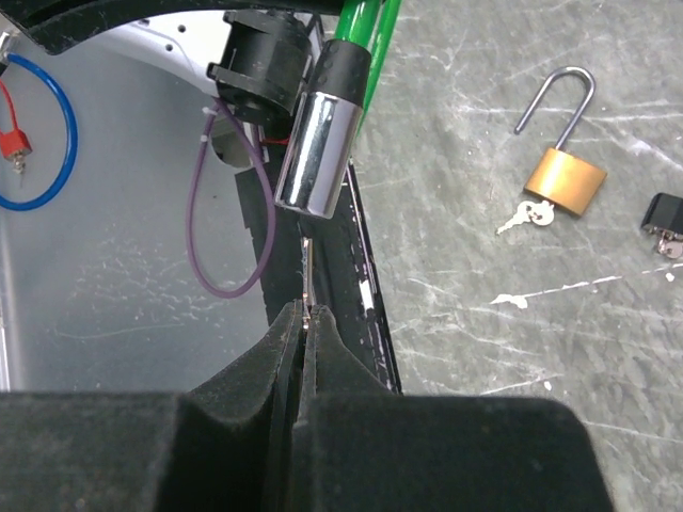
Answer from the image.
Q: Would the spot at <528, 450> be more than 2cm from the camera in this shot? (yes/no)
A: yes
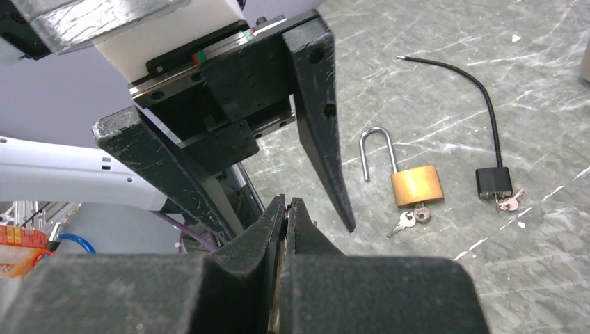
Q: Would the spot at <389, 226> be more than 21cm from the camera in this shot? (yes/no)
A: yes
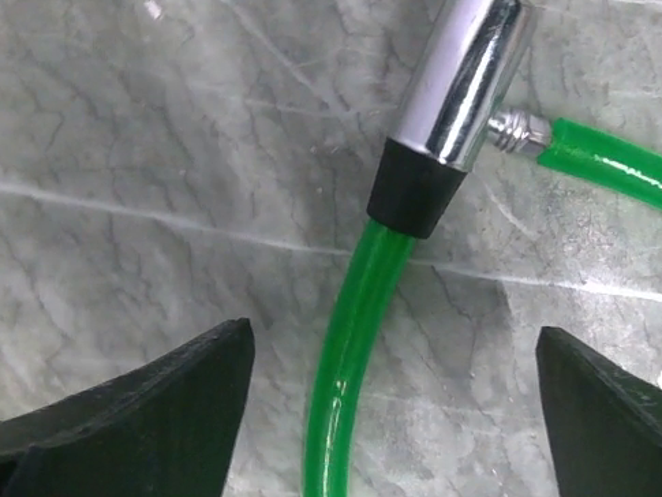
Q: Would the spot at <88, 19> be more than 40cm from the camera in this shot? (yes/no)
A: no
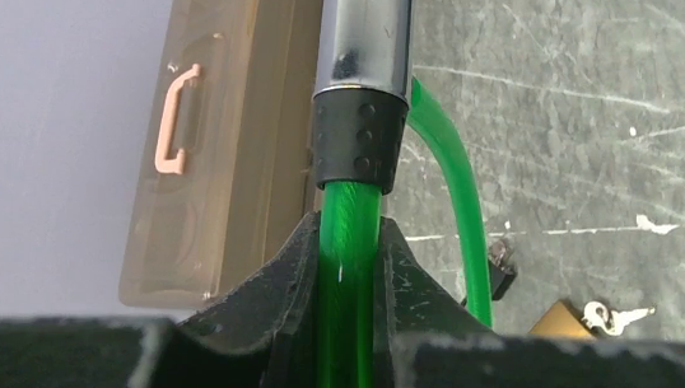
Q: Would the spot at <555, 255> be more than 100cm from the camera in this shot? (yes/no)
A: no
